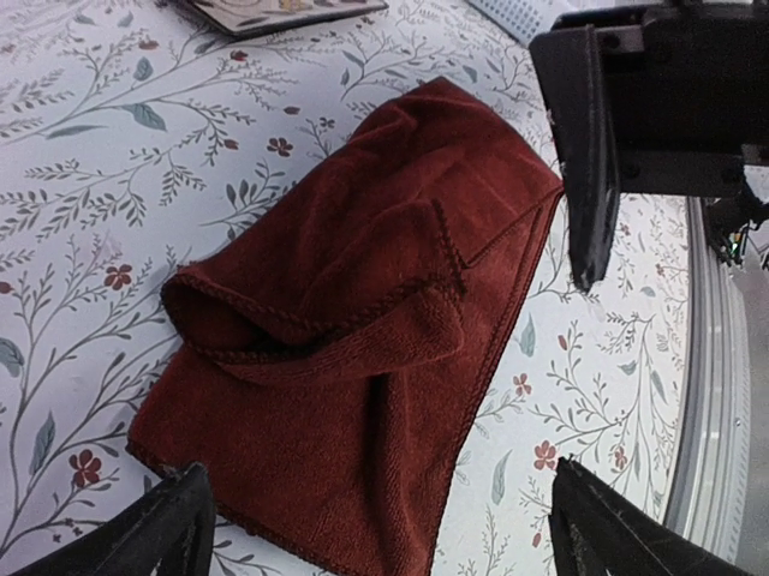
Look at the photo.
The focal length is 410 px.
Camera view: the red towel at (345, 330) left or right of the gripper?

My answer: left.

How far is the red towel beyond where the jaws currently end, along the gripper axis? No need to be exact.

That'd be 6 cm.

